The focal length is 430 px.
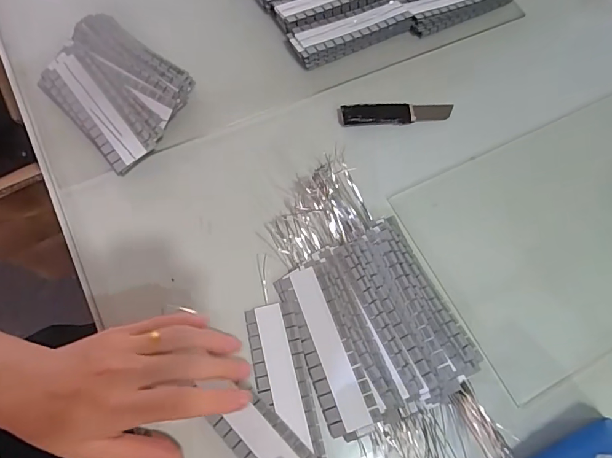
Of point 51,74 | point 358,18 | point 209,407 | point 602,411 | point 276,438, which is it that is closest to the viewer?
point 209,407

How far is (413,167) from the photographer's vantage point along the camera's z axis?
16.14 inches

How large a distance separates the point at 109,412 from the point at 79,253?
0.154m

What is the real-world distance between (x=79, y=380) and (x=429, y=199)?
31.3 cm

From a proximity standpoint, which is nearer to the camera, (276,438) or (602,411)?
(276,438)

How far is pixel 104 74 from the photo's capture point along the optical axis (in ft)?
1.304

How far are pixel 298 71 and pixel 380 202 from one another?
165 mm

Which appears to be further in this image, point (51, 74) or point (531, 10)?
point (531, 10)

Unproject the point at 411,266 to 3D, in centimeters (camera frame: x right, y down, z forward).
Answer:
(8.6, 3.1, 34.9)

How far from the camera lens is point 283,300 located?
35.1cm

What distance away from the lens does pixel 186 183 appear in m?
0.389

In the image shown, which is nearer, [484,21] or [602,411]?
[602,411]

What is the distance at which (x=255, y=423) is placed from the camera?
1.031ft

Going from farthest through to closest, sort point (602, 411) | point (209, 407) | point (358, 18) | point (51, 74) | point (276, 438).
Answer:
point (358, 18) → point (51, 74) → point (602, 411) → point (276, 438) → point (209, 407)

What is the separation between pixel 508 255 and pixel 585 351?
9.6 cm

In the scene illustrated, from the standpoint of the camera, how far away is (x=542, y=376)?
348mm

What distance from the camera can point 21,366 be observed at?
0.934 ft

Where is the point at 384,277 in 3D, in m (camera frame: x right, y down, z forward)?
(0.064, 0.039, 0.346)

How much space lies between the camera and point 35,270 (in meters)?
0.963

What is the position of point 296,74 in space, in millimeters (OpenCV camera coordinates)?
(-10, -160, 442)

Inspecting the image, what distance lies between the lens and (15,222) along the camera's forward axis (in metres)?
0.816

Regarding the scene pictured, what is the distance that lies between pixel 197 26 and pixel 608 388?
1.793ft

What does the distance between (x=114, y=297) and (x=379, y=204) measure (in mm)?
245
